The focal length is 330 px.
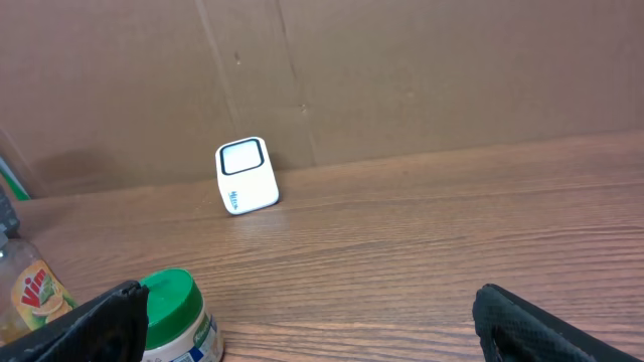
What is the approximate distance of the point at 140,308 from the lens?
3.63 inches

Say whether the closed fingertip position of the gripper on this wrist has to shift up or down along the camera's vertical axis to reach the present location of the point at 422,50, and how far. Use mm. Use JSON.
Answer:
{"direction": "up", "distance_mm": 243}

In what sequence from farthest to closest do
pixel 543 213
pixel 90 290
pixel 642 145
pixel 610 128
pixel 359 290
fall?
pixel 610 128
pixel 642 145
pixel 90 290
pixel 543 213
pixel 359 290

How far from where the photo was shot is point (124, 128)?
0.71 m

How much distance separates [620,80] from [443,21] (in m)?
0.28

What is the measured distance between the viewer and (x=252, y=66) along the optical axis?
0.59 meters

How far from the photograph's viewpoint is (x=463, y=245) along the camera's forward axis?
14.33 inches

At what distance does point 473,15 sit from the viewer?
48.7 centimetres

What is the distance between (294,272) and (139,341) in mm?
299

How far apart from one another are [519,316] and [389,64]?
52.4 centimetres

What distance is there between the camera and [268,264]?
40.4 centimetres

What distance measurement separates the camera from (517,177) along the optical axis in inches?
18.26

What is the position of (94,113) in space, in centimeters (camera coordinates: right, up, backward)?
(-49.5, 14.6, -71.2)

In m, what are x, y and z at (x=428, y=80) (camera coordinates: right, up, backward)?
(0.182, 0.165, -0.543)

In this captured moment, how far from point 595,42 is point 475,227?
0.35m

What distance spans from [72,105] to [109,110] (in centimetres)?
9.3

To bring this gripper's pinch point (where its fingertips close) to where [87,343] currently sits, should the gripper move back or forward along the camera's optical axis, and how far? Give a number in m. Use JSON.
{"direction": "back", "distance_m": 0.024}

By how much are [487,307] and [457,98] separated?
0.52 meters

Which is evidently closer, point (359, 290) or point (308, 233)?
point (359, 290)

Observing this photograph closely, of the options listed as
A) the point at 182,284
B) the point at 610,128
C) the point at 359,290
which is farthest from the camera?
the point at 610,128

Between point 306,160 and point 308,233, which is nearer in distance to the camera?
point 308,233

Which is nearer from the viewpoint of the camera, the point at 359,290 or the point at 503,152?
the point at 359,290

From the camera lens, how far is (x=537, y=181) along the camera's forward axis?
0.45 metres

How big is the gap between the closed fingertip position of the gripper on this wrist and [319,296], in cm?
26.2

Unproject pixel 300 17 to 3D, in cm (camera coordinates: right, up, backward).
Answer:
(-3.1, 26.8, -53.7)

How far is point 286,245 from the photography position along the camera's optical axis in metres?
0.43

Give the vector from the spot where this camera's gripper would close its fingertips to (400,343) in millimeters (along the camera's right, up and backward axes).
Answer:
(69, -104, -179)
